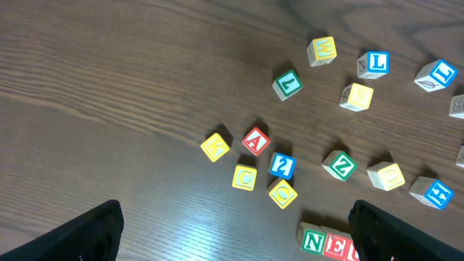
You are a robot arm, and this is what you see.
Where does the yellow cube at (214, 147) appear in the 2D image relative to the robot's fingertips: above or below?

Above.

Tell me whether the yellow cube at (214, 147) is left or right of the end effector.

Left.

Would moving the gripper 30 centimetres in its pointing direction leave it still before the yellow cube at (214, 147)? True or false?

False.

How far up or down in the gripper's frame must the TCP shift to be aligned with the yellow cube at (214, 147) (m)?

Down: 0.093 metres.

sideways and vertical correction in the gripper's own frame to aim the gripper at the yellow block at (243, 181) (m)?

Right: 0.014 metres, then down: 0.133 metres.

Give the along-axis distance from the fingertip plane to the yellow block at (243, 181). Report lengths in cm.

18.9 centimetres.

